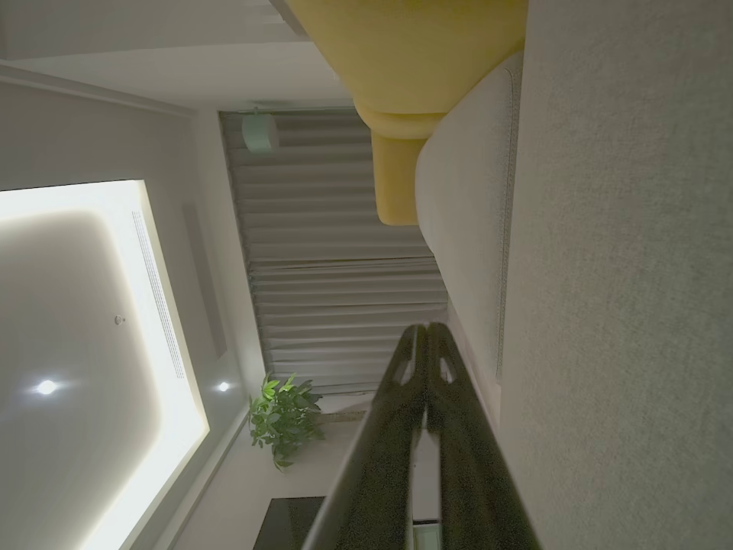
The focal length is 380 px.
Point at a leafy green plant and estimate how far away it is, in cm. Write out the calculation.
Position in the image: (285, 411)
Edge pixels: (283, 384), (289, 464)
Apparent size = sqrt((289 - 283)^2 + (464 - 384)^2) = 80 px
Actual size: about 72.5 cm
Depth = focal length * actual size / apparent size = 380 * 72.5 / 80 = 344.4 cm
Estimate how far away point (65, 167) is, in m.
2.088
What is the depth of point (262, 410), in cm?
347.3
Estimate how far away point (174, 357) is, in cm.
300.0
